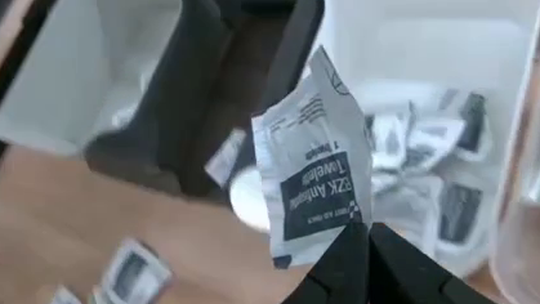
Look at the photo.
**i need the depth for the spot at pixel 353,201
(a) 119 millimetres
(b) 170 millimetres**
(a) 119 millimetres

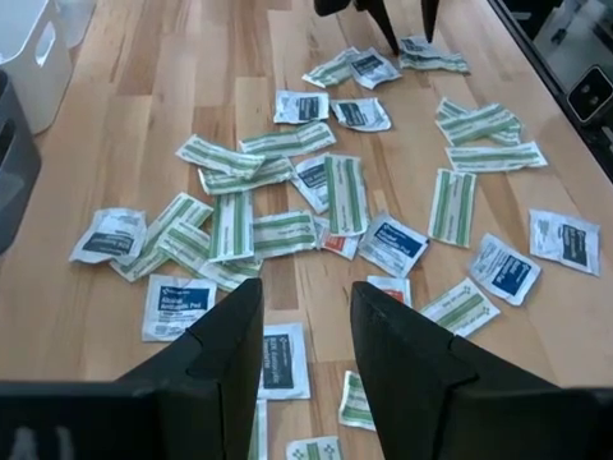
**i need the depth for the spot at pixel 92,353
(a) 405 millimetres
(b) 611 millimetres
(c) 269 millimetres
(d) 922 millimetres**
(c) 269 millimetres

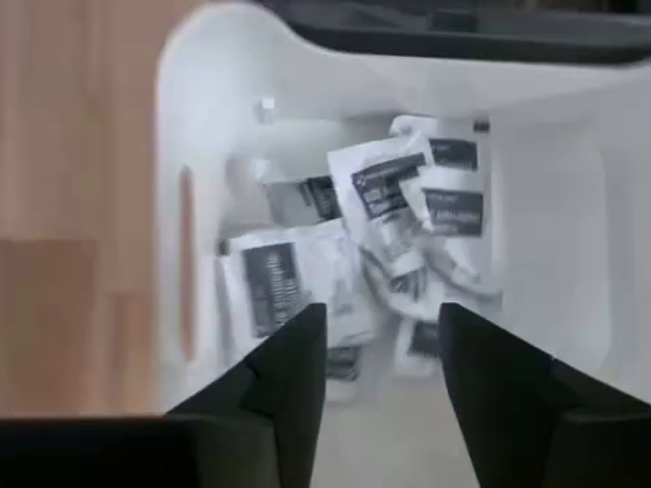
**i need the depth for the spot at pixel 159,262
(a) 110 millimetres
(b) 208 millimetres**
(a) 110 millimetres

